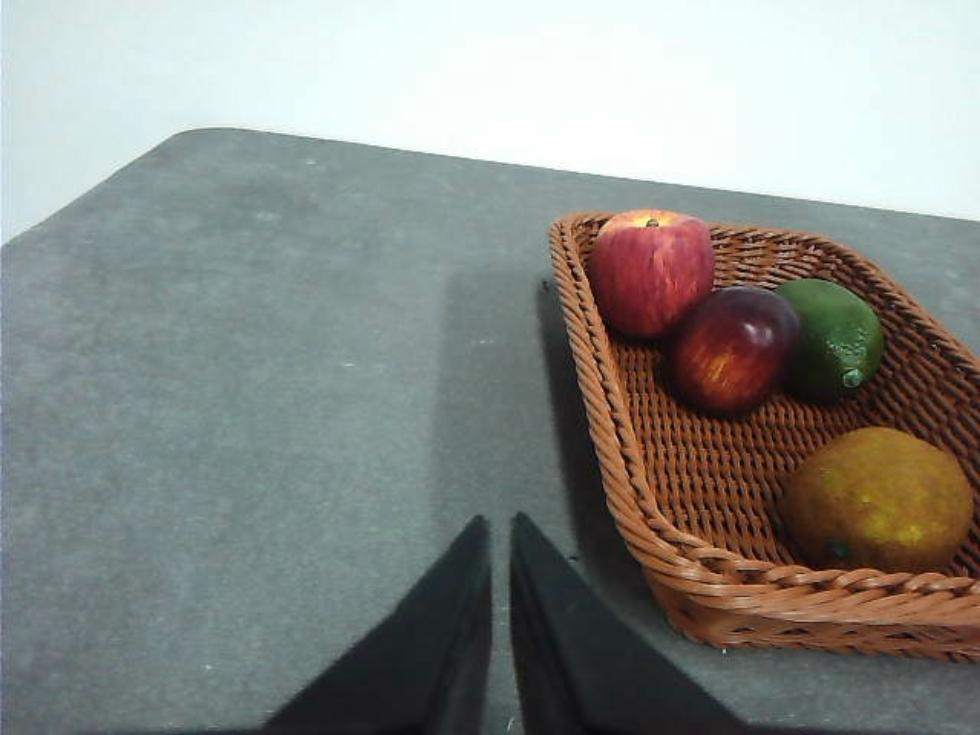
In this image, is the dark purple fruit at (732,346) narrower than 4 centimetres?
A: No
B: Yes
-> A
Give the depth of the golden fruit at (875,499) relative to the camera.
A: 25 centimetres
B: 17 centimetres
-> A
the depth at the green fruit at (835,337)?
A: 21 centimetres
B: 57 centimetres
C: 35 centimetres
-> C
